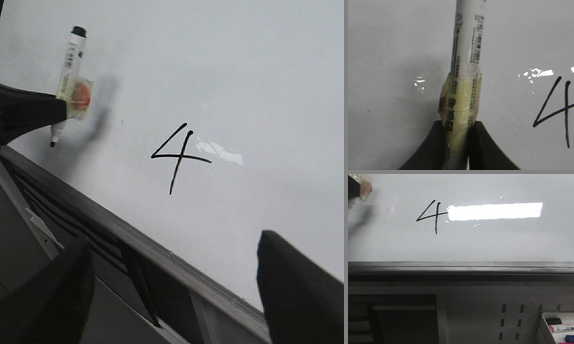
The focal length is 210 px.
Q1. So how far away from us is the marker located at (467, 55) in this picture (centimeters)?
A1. Its depth is about 10cm.

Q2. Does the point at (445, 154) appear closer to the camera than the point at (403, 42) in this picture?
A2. yes

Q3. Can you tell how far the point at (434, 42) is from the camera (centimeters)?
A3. The point at (434, 42) sits about 16cm away.

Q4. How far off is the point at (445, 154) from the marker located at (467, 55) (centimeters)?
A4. I'd say 5cm.

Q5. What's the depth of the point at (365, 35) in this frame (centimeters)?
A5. It's about 15cm away.

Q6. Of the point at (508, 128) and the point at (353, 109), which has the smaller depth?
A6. I'd say the point at (353, 109).

